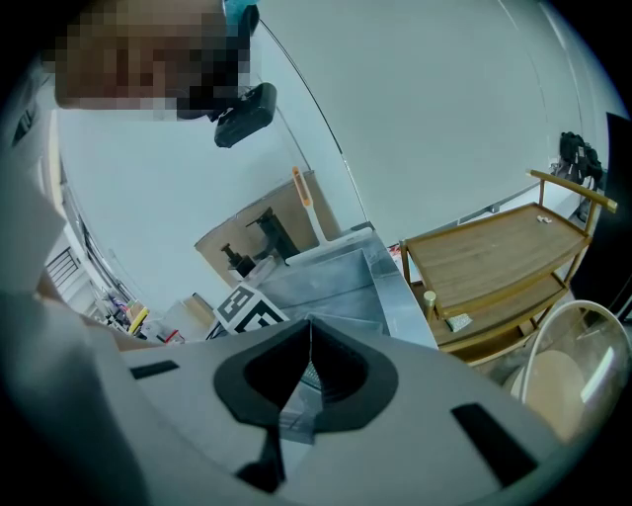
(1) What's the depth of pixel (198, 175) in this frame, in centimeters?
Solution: 41.6 centimeters
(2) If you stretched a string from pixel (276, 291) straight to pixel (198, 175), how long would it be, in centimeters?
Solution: 48.8 centimeters
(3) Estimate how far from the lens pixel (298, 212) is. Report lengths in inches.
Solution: 17.5 inches
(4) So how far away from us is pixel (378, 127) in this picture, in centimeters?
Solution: 46.5 centimeters
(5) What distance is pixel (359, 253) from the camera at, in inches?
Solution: 13.7 inches
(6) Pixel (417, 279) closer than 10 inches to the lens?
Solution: No
